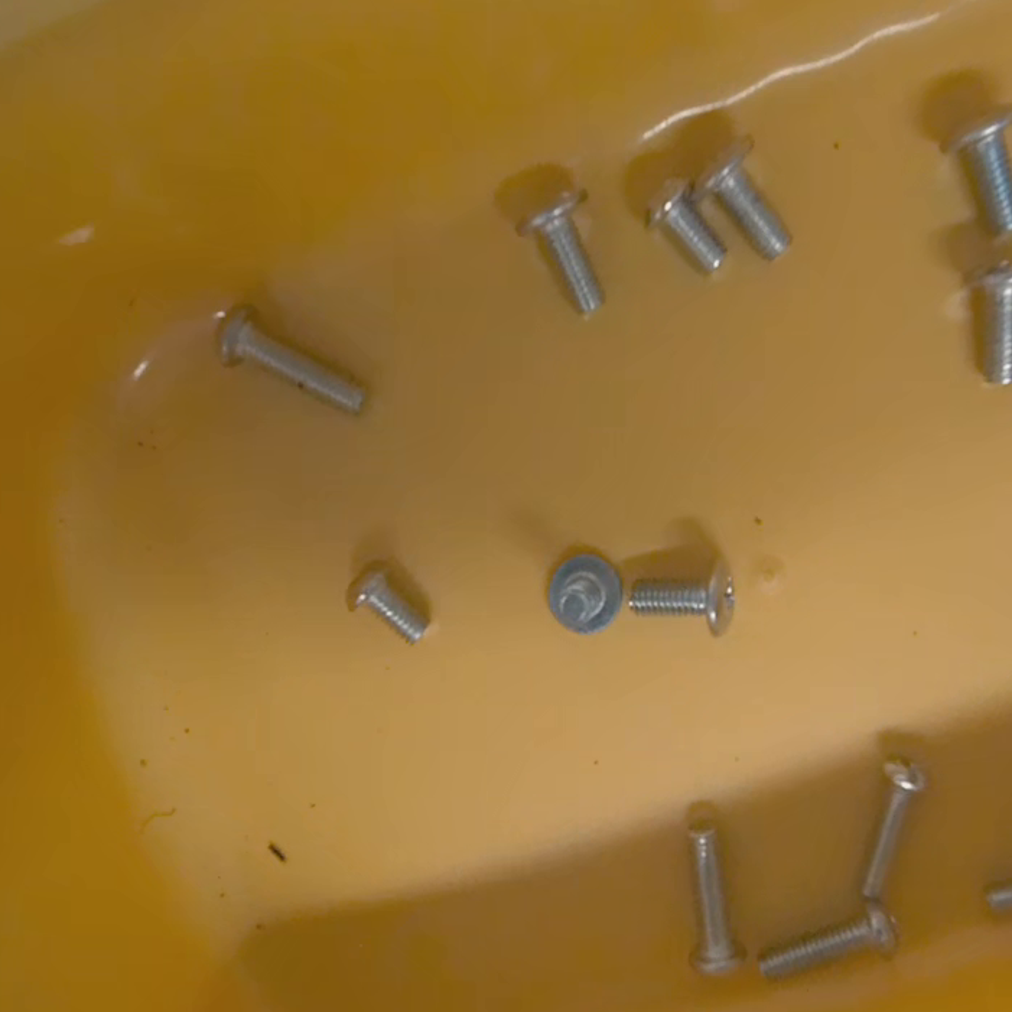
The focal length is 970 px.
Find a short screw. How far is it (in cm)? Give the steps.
Pixel: (868, 936)
Opposite edges: (758, 957), (894, 926)
Apparent size = √((894 − 758)² + (957 − 926)²) = 139 px
True size ≈ 2.3 cm
Depth = focal length × true size / apparent size = 970 × 2.3 / 139 = 16.1 cm
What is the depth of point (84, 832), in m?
0.148
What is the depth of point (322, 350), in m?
0.150
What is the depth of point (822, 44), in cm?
13.8
